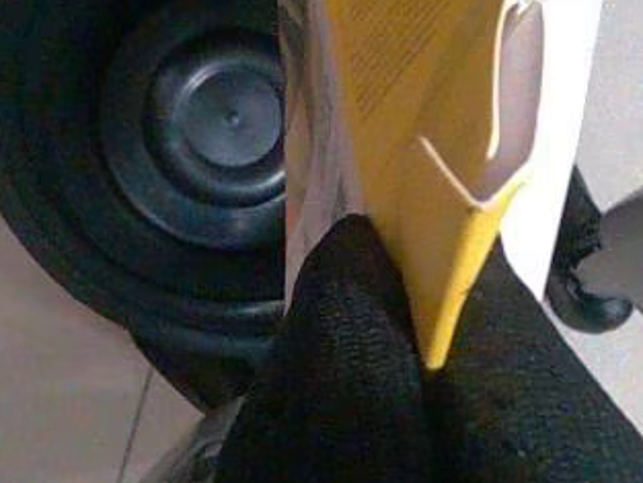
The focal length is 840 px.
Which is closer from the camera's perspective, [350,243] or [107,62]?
[350,243]

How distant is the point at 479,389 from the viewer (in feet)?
0.206

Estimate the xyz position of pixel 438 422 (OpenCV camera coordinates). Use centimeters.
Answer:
(0.9, 1.4, 6.4)

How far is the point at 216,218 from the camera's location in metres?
0.588

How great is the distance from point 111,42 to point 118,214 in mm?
113

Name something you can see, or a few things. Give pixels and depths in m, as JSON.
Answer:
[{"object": "carton", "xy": [391, 1], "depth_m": 0.099}]

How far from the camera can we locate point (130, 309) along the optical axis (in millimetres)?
350

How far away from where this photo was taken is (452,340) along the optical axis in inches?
2.66

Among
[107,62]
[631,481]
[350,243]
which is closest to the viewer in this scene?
[631,481]

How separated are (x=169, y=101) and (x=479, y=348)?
526 millimetres

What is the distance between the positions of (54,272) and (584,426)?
0.312 meters

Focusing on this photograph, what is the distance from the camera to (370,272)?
7.5 centimetres

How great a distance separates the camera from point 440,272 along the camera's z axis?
0.067 meters

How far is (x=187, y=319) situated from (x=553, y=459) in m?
0.316

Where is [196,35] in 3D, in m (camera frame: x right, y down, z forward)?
(-0.085, -0.141, 0.559)

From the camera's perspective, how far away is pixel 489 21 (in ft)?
0.244

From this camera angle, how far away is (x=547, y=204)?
14.3cm

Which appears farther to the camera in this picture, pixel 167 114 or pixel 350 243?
pixel 167 114
